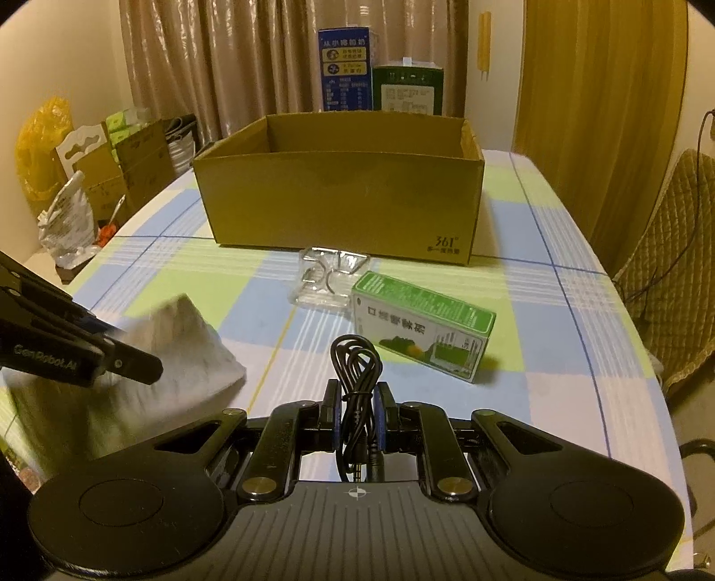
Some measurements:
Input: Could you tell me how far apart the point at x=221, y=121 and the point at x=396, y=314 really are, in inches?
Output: Looks like 66.1 in.
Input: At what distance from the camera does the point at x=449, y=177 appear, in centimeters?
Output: Around 30.2 cm.
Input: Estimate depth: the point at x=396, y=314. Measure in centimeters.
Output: Close to 25.8 cm.
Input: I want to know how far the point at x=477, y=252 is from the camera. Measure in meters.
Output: Maybe 0.392 m.
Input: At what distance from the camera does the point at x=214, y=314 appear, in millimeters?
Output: The point at x=214, y=314 sits about 336 mm away.
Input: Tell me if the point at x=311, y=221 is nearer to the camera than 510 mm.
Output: yes
